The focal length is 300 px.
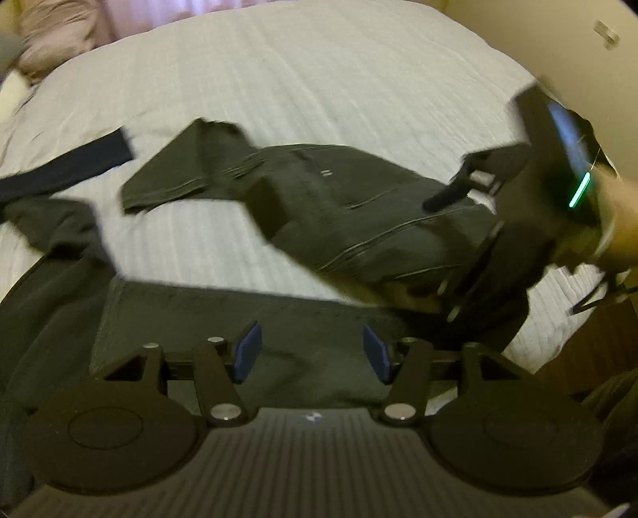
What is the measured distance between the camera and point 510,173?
0.220 meters

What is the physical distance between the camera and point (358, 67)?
66.9 centimetres

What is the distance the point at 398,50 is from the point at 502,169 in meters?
0.775

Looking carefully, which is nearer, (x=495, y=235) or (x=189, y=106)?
(x=495, y=235)

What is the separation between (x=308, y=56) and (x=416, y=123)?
0.385 m

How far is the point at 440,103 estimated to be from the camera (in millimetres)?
615

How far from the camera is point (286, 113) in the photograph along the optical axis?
22.03 inches

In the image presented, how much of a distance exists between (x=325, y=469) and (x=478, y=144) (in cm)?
68.7

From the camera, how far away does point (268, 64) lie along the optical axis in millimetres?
660

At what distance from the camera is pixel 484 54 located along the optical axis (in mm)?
784

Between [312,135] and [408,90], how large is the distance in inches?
12.39

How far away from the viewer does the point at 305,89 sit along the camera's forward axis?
60.6 cm

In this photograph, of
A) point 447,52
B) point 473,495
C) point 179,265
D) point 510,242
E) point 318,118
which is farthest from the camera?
point 447,52

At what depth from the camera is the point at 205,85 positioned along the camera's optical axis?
0.606 meters

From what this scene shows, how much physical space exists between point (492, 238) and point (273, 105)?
53.6 centimetres

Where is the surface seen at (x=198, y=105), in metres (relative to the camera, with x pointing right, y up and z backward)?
(-0.272, 0.352, -0.564)

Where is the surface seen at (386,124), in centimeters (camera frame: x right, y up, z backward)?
(14.1, 28.4, -56.1)

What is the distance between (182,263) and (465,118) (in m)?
0.677

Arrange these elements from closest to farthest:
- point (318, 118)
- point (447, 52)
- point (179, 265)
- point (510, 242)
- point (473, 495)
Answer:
1. point (473, 495)
2. point (510, 242)
3. point (179, 265)
4. point (318, 118)
5. point (447, 52)

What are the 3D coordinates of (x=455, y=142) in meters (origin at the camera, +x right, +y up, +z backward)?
(0.292, 0.255, -0.551)

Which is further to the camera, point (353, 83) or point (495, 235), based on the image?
point (353, 83)

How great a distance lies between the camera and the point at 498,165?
0.234 metres

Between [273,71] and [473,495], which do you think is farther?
[273,71]
